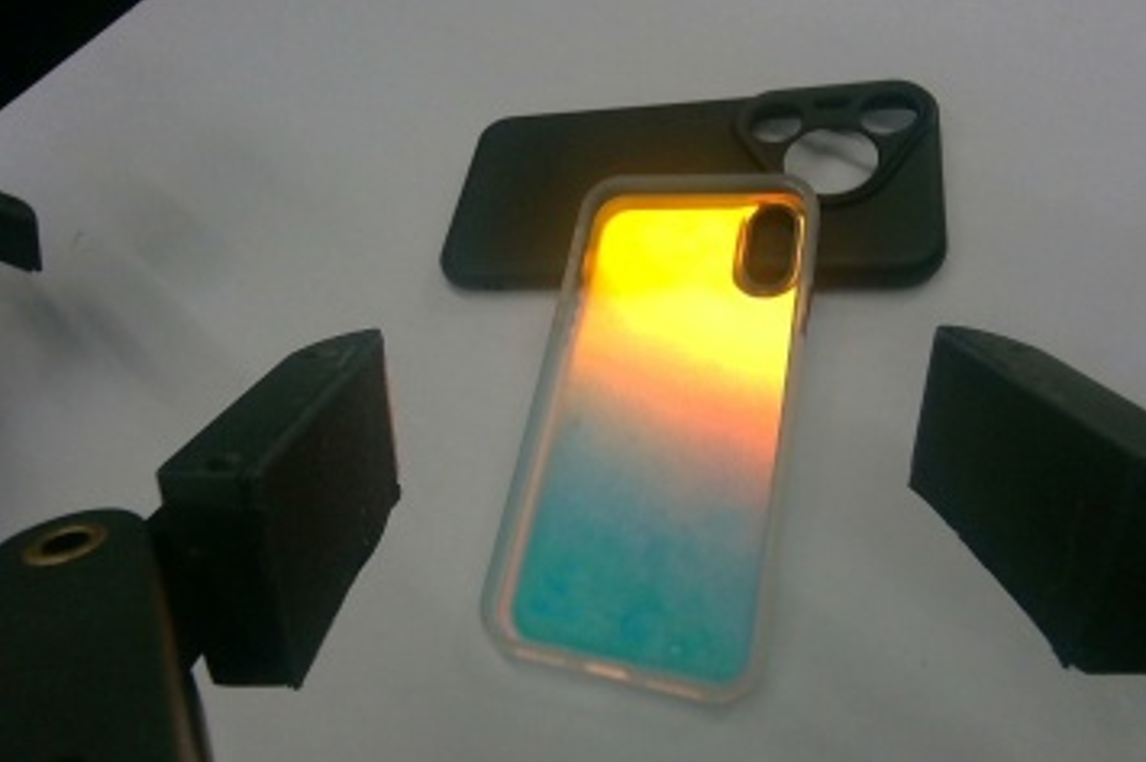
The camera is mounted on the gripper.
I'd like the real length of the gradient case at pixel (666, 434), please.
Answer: Roughly 152 mm
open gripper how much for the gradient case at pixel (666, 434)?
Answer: Roughly 76 mm
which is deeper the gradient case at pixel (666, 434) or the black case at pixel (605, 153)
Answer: The black case
